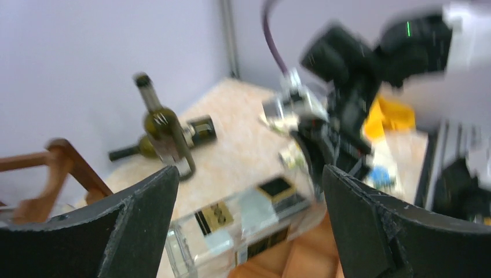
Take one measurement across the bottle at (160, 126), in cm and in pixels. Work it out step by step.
Actual span ≈ 7.1 cm
Edge pixels: (146, 133), (178, 119)
Span in pixels = √((178 − 146)² + (133 − 119)²) = 35 px
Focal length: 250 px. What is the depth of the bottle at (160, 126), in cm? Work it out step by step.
Depth = focal length × actual span ÷ span in pixels = 250 × 7.1 ÷ 35 = 50.7 cm
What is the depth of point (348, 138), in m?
0.318
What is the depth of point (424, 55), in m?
0.286
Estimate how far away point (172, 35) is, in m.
0.737
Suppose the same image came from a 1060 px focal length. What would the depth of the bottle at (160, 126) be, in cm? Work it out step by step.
Depth = focal length × actual span ÷ span in pixels = 1060 × 7.1 ÷ 35 = 215.0 cm
